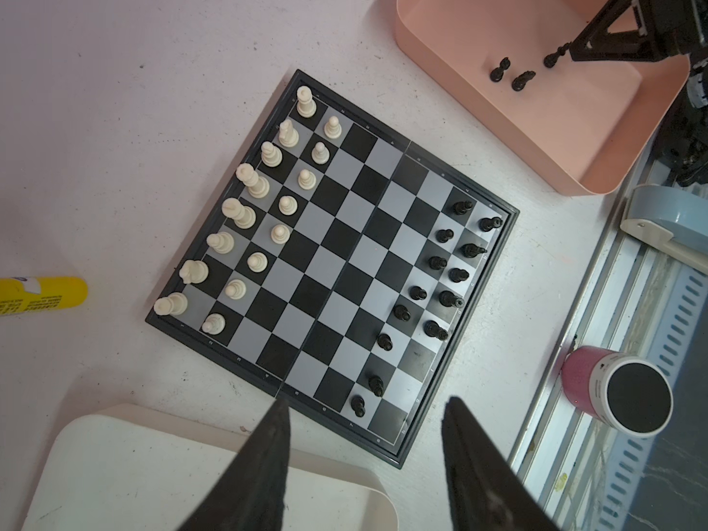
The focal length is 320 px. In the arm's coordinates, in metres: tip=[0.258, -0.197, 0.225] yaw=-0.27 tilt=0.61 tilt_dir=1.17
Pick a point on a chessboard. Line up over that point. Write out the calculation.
Chessboard: at (350, 230)
Where the gripper would land: (340, 329)
Gap right in the image ≈ 0.009 m
Gap up in the image ≈ 0.082 m
Image right, in the arm's axes = (cos(yaw), sin(yaw)) = (cos(-0.27), sin(-0.27)) = (0.964, -0.267)
Image up, in the arm's axes = (-sin(yaw), cos(yaw)) = (0.267, 0.964)
Move = gap right × image right + gap up × image up = 0.009 × (0.964, -0.267) + 0.082 × (0.267, 0.964) = (0.031, 0.077) m
Goal = tip + move = (0.258, -0.197) + (0.031, 0.077) = (0.289, -0.120) m
Distance to move = √(0.031² + 0.077²) = 0.083 m
Lined up to begin with (within 0.02 m)? 0.083 ≥ 0.02, so no
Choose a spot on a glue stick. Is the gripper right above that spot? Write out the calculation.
Glue stick: at (6, 299)
Where the gripper would land: (340, 329)
Gap right in the image ≈ -0.223 m
Gap up in the image ≈ 0.029 m
Image right, in the arm's axes = (cos(yaw), sin(yaw)) = (cos(-0.27), sin(-0.27)) = (0.964, -0.267)
Image up, in the arm's axes = (-sin(yaw), cos(yaw)) = (0.267, 0.964)
Move = gap right × image right + gap up × image up = -0.223 × (0.964, -0.267) + 0.029 × (0.267, 0.964) = (-0.207, 0.087) m
Goal = tip + move = (0.258, -0.197) + (-0.207, 0.087) = (0.051, -0.110) m
Distance to move = √((-0.207)² + 0.087²) = 0.225 m
Lined up (within 0.02 m)? 0.225 ≥ 0.02, so no
